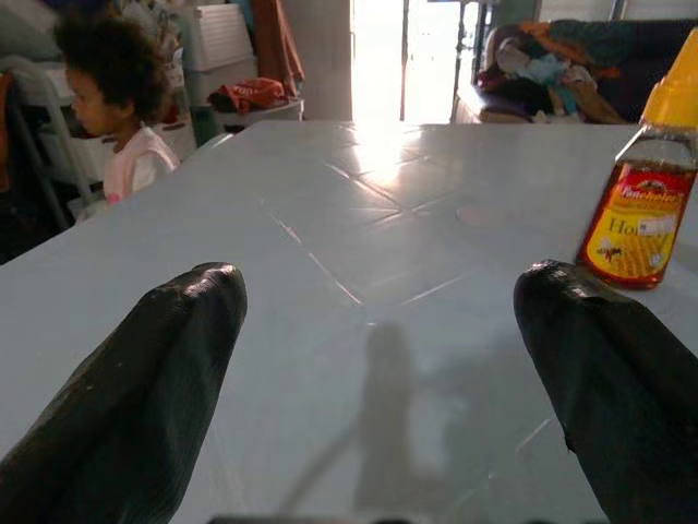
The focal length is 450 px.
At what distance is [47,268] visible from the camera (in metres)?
0.343

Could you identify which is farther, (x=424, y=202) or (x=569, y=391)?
(x=424, y=202)

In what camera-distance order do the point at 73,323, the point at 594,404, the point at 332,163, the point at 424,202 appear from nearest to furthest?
the point at 594,404 → the point at 73,323 → the point at 424,202 → the point at 332,163

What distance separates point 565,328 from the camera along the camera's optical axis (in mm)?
80

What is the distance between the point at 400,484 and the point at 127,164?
3.021 ft

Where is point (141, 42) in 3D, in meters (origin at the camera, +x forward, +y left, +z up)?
(0.881, 0.425, 0.435)

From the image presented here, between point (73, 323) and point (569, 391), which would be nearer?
point (569, 391)

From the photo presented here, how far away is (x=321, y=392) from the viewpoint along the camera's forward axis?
220mm

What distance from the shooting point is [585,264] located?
300mm

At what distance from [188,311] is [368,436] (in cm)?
14.5

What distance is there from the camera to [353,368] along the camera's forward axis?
234 mm

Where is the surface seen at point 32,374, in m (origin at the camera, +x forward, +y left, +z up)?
(0.237, 0.173, -0.061)

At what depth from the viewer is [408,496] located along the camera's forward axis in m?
0.172

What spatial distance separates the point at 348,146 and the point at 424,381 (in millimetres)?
456

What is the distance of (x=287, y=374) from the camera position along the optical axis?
231 millimetres

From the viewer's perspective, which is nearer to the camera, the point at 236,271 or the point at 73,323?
the point at 236,271

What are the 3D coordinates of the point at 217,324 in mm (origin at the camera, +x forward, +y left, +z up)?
(86, 26, -12)

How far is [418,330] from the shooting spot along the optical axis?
260 mm

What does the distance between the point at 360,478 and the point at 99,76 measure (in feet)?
3.114

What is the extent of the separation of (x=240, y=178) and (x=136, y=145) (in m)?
0.517

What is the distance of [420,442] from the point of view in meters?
0.193

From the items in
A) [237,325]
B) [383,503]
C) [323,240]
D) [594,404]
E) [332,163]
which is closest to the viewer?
[594,404]

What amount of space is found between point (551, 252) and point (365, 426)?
0.696ft
